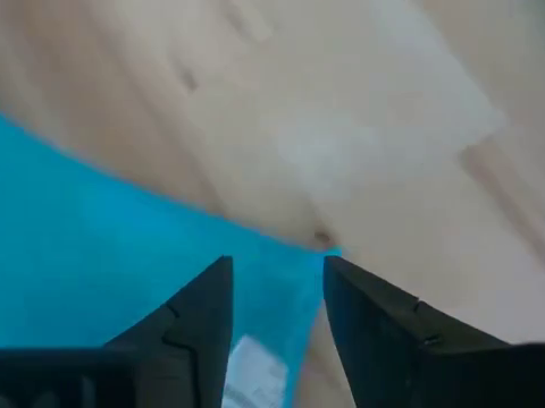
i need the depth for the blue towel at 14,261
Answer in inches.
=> roughly 4.9 in
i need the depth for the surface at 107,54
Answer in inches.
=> roughly 5.2 in
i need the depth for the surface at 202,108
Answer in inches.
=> roughly 5.2 in
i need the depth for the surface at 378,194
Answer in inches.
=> roughly 5.1 in
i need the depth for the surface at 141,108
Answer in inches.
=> roughly 5.2 in
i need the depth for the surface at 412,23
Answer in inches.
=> roughly 5.3 in
